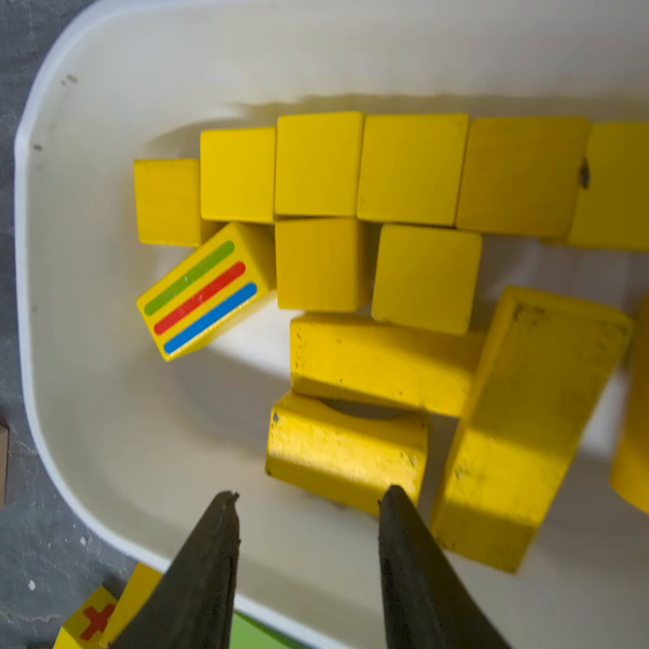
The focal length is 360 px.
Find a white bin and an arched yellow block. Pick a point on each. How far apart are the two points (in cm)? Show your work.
White bin: at (30, 282), depth ≈ 13.4 cm
Arched yellow block: at (346, 450), depth ≈ 13.4 cm
Gap in the image plane ≈ 13.0 cm
Depth gap = 13.4 − 13.4 = 0.0 cm
Distance = √(gap in the image plane² + depth gap²) = √(13.0² + 0.0²) = 13.0 cm
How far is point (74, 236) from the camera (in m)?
0.146
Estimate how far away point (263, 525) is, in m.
0.136
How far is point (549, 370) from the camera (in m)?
0.105
